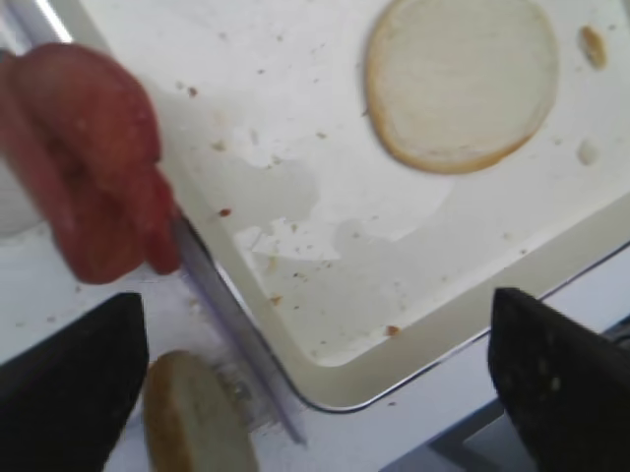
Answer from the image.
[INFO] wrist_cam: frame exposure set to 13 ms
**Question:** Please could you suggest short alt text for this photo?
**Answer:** Gripper above a messy food tray

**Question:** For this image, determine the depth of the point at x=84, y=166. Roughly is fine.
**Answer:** 0.17 metres.

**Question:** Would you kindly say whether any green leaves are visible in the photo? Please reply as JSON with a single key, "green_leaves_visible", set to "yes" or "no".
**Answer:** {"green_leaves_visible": "no"}

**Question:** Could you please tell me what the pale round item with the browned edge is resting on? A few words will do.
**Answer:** A pale, crumb-strewn tray

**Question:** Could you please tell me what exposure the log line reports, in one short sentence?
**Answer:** The reported frame exposure is 13 ms.

